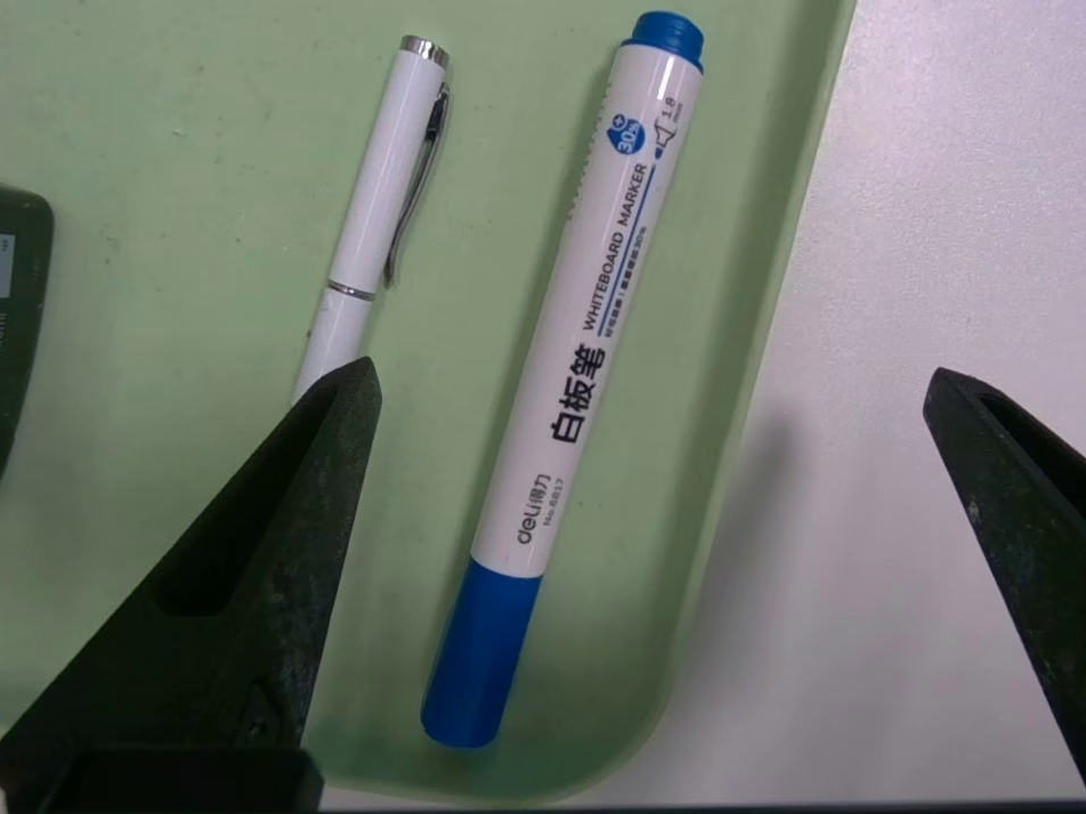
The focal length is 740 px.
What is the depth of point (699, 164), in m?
0.144
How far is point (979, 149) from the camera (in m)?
0.151
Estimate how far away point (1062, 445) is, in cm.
9.7
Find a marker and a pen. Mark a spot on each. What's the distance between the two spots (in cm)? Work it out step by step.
Marker: at (589, 308), depth ~ 13.2 cm
Pen: at (363, 205), depth ~ 13.4 cm
Offset across the image ~ 4.5 cm
Depth offset = 13.4 - 13.2 = 0.2 cm
Total distance = sqrt(offset across the image**2 + depth offset**2) = sqrt(4.5**2 + 0.2**2) = 4.5 cm
